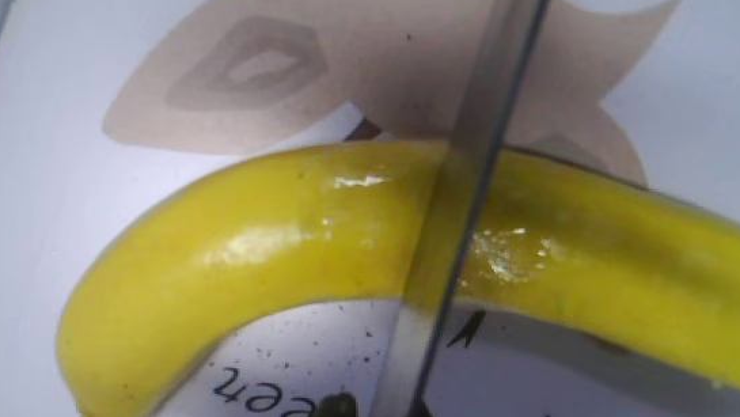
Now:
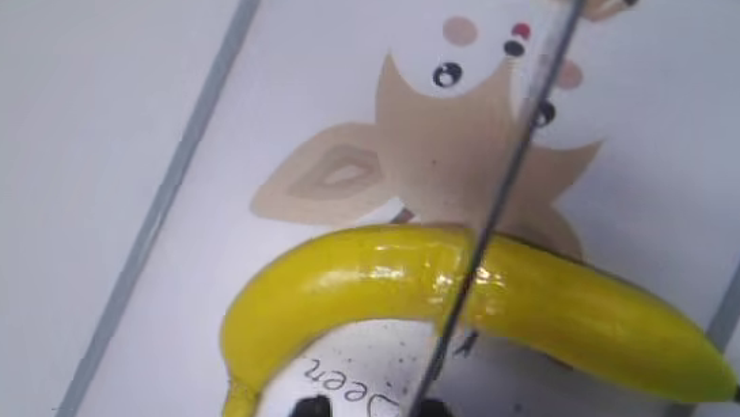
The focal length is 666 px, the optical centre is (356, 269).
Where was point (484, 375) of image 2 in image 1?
[495, 376]
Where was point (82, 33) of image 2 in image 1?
out of view
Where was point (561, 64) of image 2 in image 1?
out of view
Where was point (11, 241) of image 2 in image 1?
out of view
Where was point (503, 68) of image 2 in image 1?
out of view
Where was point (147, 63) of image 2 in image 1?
out of view
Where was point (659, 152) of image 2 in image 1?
out of view
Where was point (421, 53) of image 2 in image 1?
out of view
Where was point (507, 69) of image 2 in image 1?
out of view
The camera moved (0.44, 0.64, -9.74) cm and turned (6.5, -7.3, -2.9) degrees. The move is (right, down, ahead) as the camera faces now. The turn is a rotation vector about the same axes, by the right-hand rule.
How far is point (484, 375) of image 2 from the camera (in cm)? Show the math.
In image 1: (495, 376)
Lens distortion: small
Corrected for the turn = (495, 376) rotated by (-6.5, 7.3, 2.9) degrees = (584, 470)
Disparity in x = 584 - 484 = 100 px
Pixels from centre = 584 - 356 = 228 px
Depth = (focal length * move right - pixels from centre * move ahead) / disparity = (666 * 0.44 - 228 * (-9.74)) / 100 = (293.04 - (-2220.72)) / 100 = 2513.76 / 100 = 25.1 cm
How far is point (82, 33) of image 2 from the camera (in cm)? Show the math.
In image 1: out of view, so can't triangulate
Depth ≈ 28.3 cm
